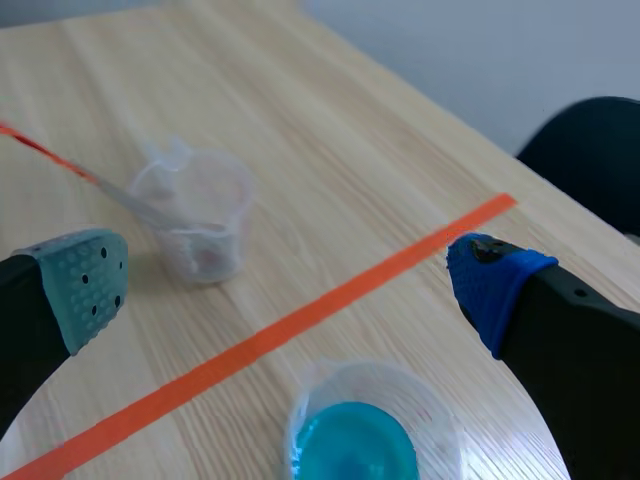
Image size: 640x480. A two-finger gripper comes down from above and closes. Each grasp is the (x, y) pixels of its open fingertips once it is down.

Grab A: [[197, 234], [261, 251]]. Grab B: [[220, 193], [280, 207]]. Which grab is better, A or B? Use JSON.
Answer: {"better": "A", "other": "finger_hits_object"}

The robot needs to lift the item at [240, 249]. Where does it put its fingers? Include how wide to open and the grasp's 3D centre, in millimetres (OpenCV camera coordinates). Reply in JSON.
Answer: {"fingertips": [[146, 269], [192, 224]], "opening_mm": 53, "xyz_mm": [-124, 6, 312]}

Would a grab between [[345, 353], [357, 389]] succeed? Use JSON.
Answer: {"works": true}

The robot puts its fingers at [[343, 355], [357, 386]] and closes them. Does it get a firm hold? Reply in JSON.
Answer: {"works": true}

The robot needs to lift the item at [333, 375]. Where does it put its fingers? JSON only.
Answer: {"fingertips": [[340, 354], [352, 391]]}

